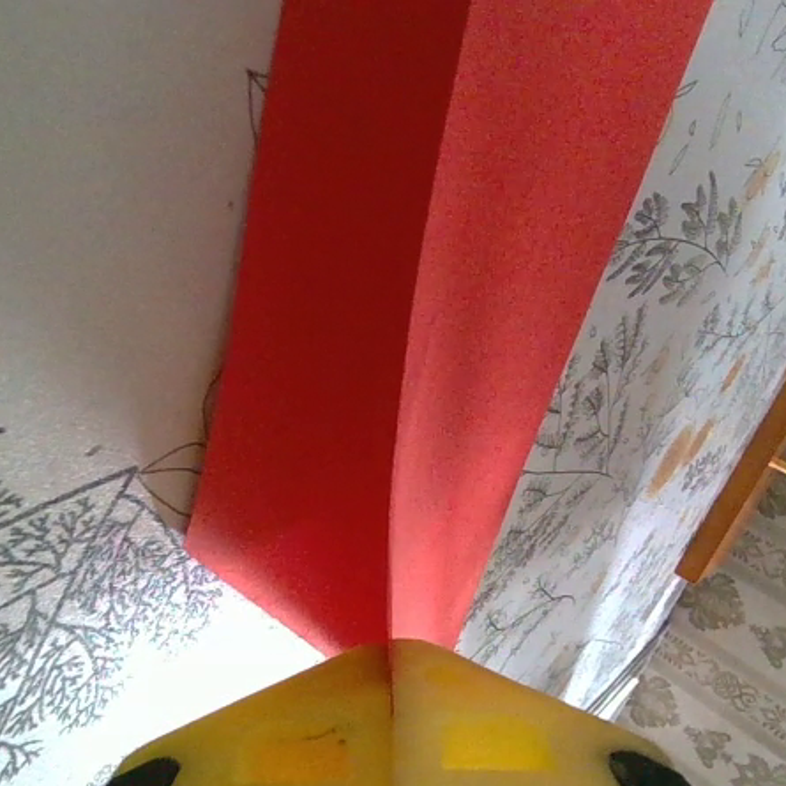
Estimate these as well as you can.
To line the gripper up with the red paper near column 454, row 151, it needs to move 0.7 centimeters to the right.
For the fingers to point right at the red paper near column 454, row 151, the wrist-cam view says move up.
